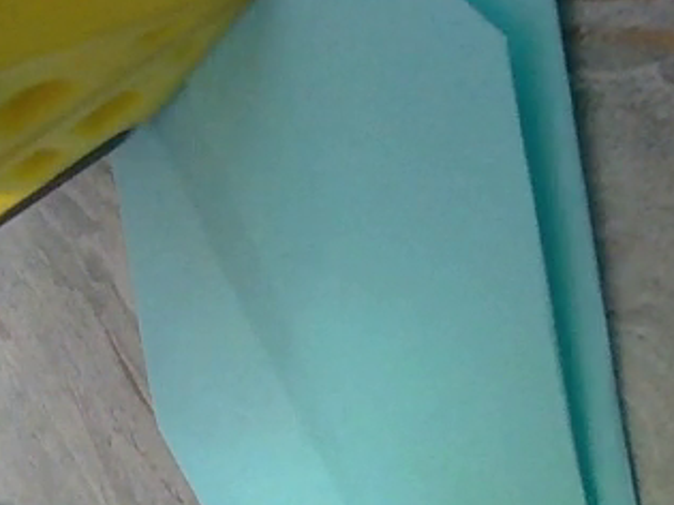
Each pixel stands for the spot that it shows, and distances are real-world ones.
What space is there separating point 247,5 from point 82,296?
0.304 feet

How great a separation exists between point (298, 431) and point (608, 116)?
0.059 meters

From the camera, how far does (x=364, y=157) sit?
0.084 m

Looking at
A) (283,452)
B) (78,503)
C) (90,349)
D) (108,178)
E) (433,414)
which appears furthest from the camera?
(78,503)

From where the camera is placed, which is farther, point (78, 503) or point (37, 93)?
point (78, 503)

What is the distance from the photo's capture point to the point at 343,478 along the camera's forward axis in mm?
99

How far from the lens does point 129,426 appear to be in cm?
16.3

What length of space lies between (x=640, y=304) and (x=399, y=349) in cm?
2.8

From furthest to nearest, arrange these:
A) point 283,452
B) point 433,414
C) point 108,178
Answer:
point 108,178 > point 283,452 > point 433,414

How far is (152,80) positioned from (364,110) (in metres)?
0.033

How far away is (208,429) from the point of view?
0.129 m

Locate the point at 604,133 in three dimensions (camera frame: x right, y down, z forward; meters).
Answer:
(0.020, -0.009, 0.064)

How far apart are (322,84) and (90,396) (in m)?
0.115

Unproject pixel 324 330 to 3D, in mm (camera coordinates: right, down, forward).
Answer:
(-1, 9, 96)

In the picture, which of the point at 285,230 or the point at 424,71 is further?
the point at 285,230

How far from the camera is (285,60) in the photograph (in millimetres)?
92

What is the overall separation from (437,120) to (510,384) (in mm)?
24

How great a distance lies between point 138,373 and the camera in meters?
0.155

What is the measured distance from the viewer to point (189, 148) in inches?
4.55

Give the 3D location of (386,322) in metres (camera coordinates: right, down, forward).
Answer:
(0.005, 0.007, 0.085)

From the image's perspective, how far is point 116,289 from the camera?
15.5 centimetres

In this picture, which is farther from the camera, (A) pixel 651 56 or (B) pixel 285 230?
(B) pixel 285 230

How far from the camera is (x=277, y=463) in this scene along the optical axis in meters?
0.112
